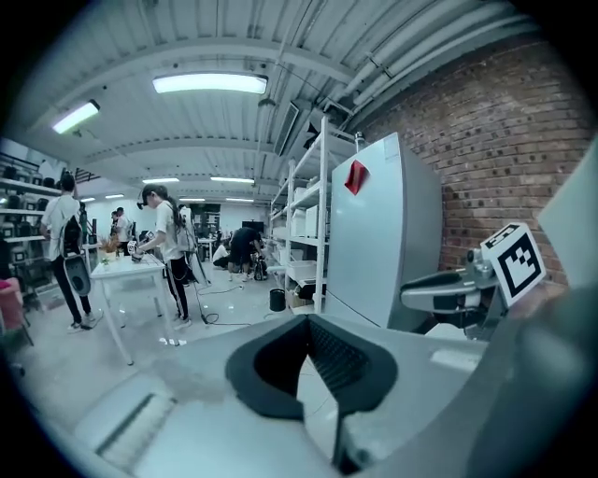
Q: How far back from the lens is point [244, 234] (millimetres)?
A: Somewhere near 2631 millimetres.
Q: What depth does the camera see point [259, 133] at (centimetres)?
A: It's about 203.0 centimetres away.
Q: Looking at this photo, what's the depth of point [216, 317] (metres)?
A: Its depth is about 1.402 metres.
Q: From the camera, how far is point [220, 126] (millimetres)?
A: Point [220, 126] sits about 1805 millimetres away.
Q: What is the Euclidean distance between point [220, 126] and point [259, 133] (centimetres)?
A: approx 71.2 centimetres
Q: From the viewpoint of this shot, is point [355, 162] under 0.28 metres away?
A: no
